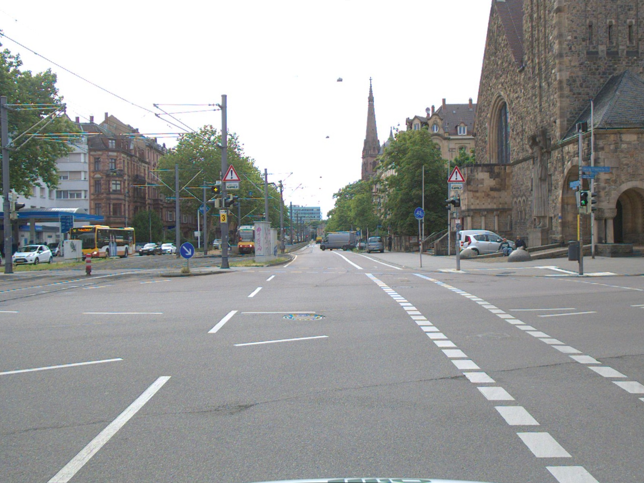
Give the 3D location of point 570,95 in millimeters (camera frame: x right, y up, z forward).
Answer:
(15922, 8907, 40979)

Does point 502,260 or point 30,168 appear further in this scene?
point 30,168

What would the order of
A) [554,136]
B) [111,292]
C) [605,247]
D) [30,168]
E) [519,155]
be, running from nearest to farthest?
1. [111,292]
2. [605,247]
3. [554,136]
4. [519,155]
5. [30,168]

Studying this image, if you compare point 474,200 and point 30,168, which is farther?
point 30,168

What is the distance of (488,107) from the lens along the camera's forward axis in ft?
189

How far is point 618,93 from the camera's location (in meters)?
37.7

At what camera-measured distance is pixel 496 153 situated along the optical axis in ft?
189

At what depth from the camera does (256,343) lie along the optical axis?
9.01 metres

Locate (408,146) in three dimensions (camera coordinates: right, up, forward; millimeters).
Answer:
(9393, 9782, 69907)

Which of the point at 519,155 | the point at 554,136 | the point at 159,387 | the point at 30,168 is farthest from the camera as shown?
the point at 30,168

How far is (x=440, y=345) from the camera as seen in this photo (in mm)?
8865

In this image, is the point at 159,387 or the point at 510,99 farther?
the point at 510,99

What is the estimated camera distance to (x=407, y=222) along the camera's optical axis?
65.3m

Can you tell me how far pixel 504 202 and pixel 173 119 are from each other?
3060cm

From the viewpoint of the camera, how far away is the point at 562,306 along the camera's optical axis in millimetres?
13437

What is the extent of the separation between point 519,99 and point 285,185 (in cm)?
2917

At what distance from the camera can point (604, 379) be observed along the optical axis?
6648mm

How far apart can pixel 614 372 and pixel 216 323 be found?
649 centimetres

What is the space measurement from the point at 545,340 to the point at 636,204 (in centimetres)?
3647

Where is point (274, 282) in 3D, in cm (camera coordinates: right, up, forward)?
(-156, -129, 2161)

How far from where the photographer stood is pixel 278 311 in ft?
42.1

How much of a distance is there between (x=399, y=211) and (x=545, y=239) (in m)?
24.3

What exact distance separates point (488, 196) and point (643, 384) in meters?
46.2
